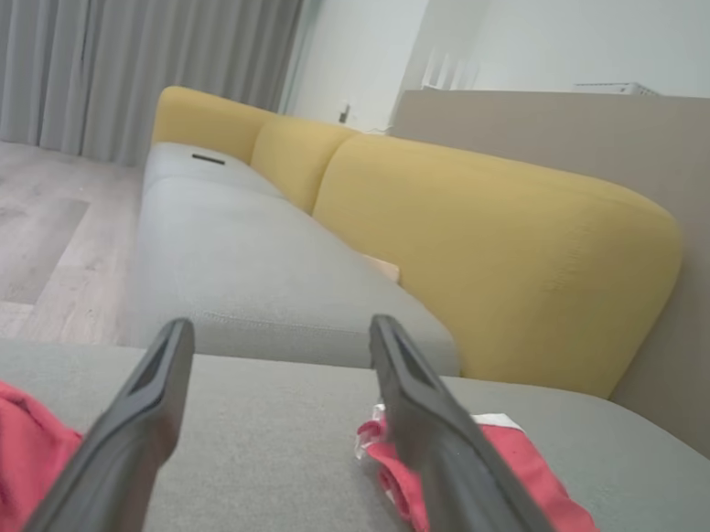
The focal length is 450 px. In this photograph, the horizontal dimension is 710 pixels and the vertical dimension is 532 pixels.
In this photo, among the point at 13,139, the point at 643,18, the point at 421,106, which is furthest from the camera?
the point at 13,139

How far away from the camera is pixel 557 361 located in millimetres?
866

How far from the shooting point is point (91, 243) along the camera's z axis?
5.222 feet

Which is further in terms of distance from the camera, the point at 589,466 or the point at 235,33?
the point at 235,33

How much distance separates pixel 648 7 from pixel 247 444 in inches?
65.25

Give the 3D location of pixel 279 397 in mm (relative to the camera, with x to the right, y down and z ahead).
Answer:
(-70, 123, 408)

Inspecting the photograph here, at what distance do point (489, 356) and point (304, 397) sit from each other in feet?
1.799

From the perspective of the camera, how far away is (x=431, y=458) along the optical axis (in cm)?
7.7

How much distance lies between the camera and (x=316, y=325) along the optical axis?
715 millimetres

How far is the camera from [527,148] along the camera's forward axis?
1.347 metres

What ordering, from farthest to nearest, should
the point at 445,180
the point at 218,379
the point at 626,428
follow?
the point at 445,180
the point at 626,428
the point at 218,379

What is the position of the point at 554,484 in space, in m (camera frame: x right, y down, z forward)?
(0.143, 0.159, 0.339)

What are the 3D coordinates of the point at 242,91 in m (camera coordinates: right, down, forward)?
(-0.895, -1.399, 3.558)

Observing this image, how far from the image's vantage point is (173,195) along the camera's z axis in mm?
1245

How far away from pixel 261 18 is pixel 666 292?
3443 mm

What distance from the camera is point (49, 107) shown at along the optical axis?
3000 mm

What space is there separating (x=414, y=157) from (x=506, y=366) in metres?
0.648

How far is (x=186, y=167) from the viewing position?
1.689m

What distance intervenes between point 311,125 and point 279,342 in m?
1.575

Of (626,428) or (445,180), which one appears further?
(445,180)

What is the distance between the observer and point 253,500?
0.278 metres

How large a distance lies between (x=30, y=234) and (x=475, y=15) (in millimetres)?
1993
